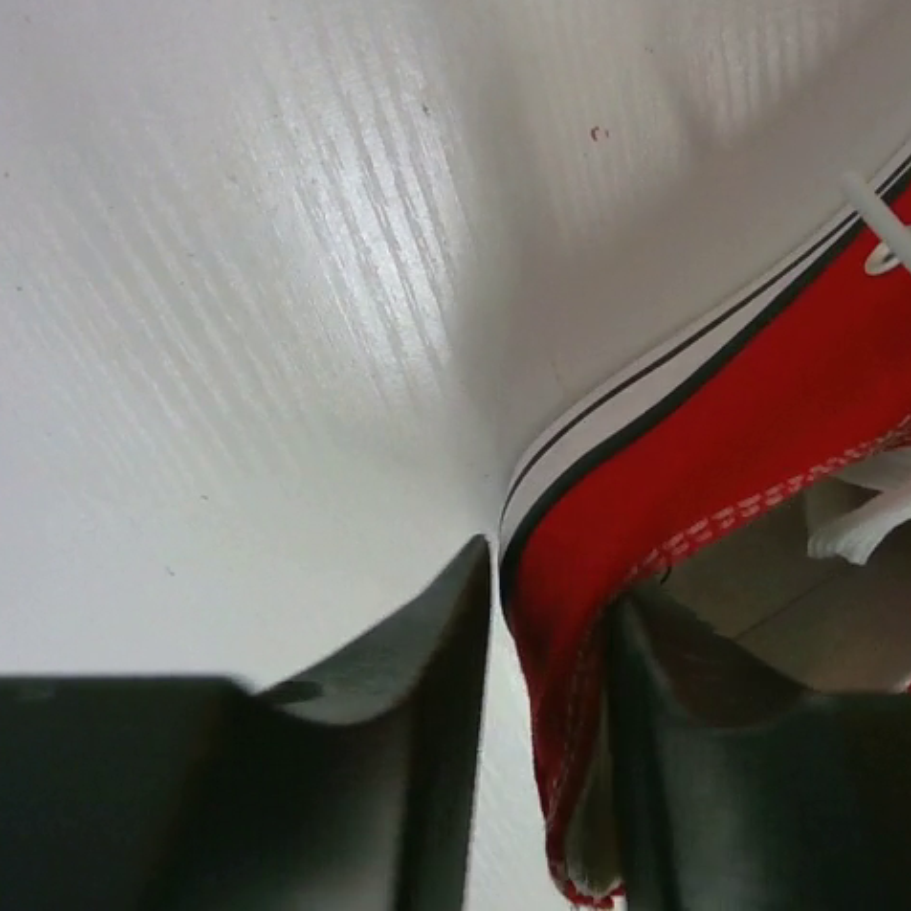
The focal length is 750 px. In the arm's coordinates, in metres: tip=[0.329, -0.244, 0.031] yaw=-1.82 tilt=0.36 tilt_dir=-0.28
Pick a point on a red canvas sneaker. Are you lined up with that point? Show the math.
Red canvas sneaker: at (892, 383)
Spot straight below the gripper: (540, 548)
Error right in the image ≈ 0.046 m
Error up in the image ≈ 0.049 m
Image right, in the arm's axes = (cos(yaw), sin(yaw)) = (cos(-1.82), sin(-1.82)) = (-0.247, -0.969)
Image up, in the arm's axes = (-sin(yaw), cos(yaw)) = (0.969, -0.247)
Move = error right × image right + error up × image up = 0.046 × (-0.247, -0.969) + 0.049 × (0.969, -0.247) = (0.036, -0.057) m
Goal = tip + move = (0.329, -0.244) + (0.036, -0.057) = (0.365, -0.301) m
Length of the move = √(0.036² + (-0.057)²) = 0.067 m
Lined up (within 0.02 m)? 0.067 ≥ 0.02, so no
